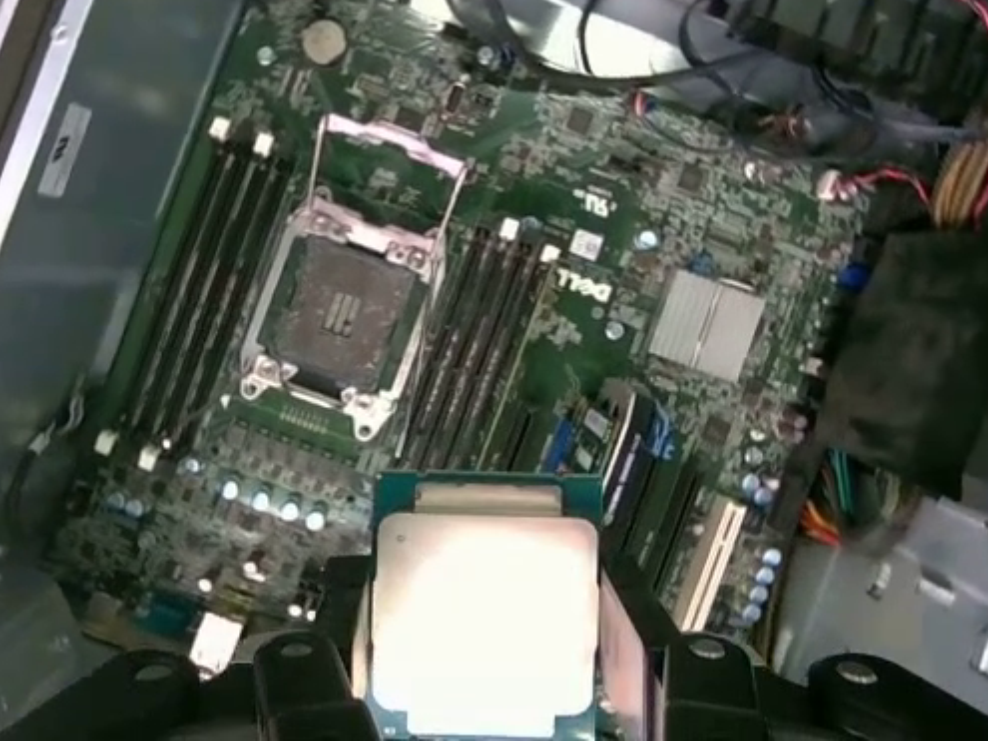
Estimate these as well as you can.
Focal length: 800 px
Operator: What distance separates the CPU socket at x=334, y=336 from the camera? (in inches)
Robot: 14.2 inches
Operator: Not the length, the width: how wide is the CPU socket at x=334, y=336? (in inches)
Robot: 2.9 inches
